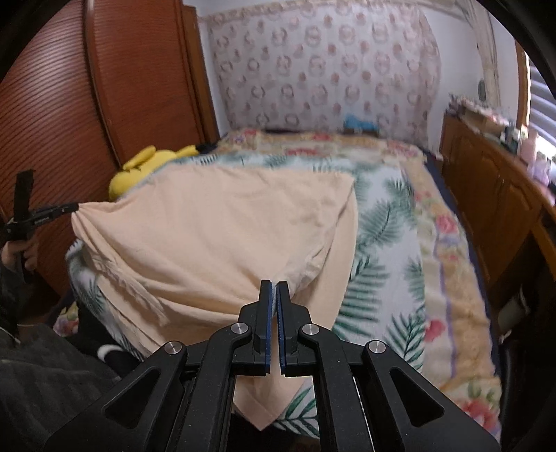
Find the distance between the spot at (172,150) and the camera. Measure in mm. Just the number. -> 1171
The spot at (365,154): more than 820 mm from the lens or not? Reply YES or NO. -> YES.
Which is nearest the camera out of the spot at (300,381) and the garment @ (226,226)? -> spot at (300,381)
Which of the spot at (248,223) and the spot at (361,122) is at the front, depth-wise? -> spot at (248,223)
